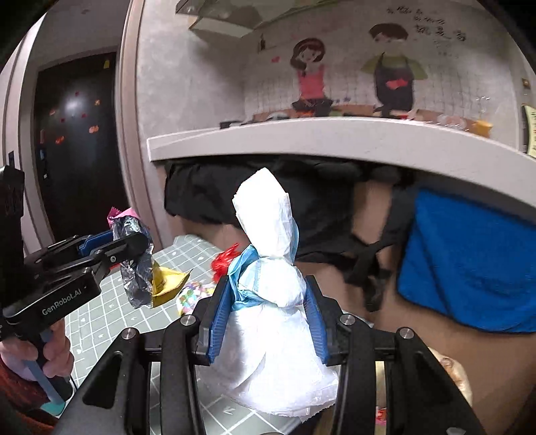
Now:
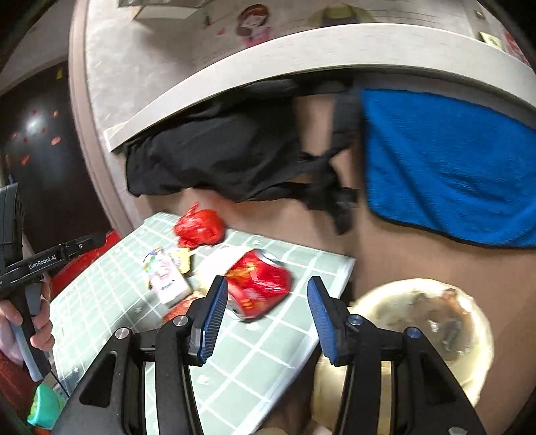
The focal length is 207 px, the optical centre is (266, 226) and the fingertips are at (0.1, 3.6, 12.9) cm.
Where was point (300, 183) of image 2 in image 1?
[342, 255]
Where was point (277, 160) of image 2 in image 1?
[327, 231]
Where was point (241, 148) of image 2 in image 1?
[297, 211]
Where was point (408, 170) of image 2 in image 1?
[436, 266]
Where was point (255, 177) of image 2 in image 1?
[305, 241]
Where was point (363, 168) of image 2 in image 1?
[400, 258]
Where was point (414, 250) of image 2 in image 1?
[424, 325]
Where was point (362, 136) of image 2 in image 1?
[407, 232]
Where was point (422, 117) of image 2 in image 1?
[461, 224]
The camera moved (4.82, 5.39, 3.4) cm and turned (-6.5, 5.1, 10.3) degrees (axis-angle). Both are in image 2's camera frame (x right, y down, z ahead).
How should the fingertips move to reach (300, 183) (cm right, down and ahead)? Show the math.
Same point in image 1: (342, 255)
Lens distortion: too large to triangulate
Estimated depth: about 30.3 cm
Right of the camera: about 5.0 cm
Down from the camera: about -6.5 cm
From the fingertips = (right, down, depth) - fingertips = (5.0, -6.5, 30.3) - (0.1, 3.6, 12.9) = (4.9, -10.1, 17.4) cm
Is that point where the fingertips would close? no
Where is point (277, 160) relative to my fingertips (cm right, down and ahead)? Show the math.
Same point in image 1: (327, 231)
Lens distortion: too large to triangulate
Estimated depth: about 28.4 cm
Right of the camera: about 1.5 cm
Down from the camera: about -9.6 cm
From the fingertips = (right, down, depth) - fingertips = (1.5, -9.6, 28.4) - (0.1, 3.6, 12.9) = (1.4, -13.2, 15.5) cm
Is that point where the fingertips would close? no
